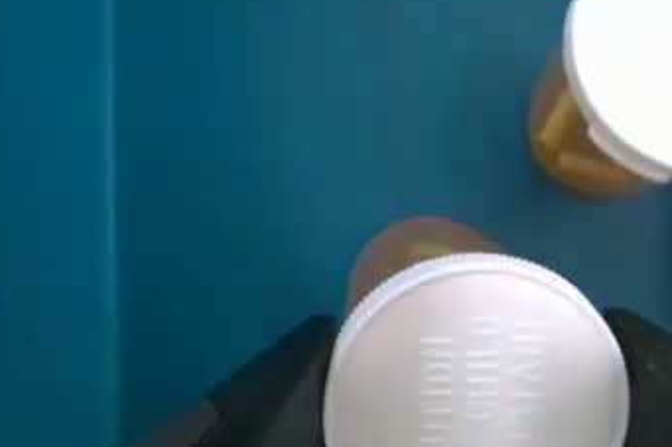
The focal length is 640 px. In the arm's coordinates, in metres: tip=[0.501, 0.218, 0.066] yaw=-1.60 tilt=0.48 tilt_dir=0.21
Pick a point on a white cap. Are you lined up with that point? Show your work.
White cap: pixel (477, 402)
Spot straight below the gripper: (454, 340)
Offset right in the image: about 0.003 m
Offset up in the image: about -0.007 m
Image right, in the arm's axes = (cos(yaw), sin(yaw)) = (cos(-1.60), sin(-1.60)) = (-0.029, -1.000)
Image up, in the arm's axes = (-sin(yaw), cos(yaw)) = (1.000, -0.029)
Move = offset right * image right + offset up * image up = 0.003 * (-0.029, -1.000) + (-0.007) * (1.000, -0.029) = (-0.007, -0.003) m
Goal = tip + move = (0.501, 0.218) + (-0.007, -0.003) = (0.494, 0.215) m
Distance to move = sqrt((-0.007)^2 + (-0.003)^2) = 0.008 m
Lined up (within 0.02 m)? 0.008 < 0.02, so yes
